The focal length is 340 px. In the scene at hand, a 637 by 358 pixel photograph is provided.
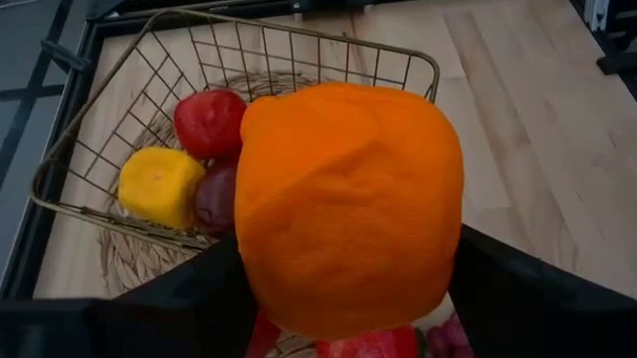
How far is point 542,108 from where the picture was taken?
1.379 feet

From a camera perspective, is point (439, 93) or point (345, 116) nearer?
point (345, 116)

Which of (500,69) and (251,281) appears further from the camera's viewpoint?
(500,69)

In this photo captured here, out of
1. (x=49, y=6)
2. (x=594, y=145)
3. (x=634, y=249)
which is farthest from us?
(x=49, y=6)

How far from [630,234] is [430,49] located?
0.322 metres

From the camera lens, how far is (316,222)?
7.6cm

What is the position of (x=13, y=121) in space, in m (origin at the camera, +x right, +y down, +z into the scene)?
(-1.389, -0.263, 1.569)

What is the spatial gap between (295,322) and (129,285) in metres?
0.328

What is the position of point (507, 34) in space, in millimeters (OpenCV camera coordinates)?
(274, -210, 482)

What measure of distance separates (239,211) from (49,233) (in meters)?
0.424

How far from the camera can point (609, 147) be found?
0.390 meters

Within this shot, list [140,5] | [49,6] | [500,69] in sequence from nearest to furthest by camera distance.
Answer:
[500,69]
[140,5]
[49,6]

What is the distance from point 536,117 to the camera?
0.415m

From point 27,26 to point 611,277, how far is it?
258.6 cm

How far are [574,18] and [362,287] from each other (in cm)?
61.0

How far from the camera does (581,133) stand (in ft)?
1.314

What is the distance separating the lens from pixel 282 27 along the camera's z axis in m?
0.325

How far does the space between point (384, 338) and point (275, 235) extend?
205mm

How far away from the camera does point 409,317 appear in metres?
0.087

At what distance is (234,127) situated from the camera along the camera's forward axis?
1.159 feet

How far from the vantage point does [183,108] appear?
1.150 feet

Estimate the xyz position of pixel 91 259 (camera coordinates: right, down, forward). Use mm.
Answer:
(-245, 88, 371)

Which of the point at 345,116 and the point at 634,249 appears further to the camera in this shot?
the point at 634,249
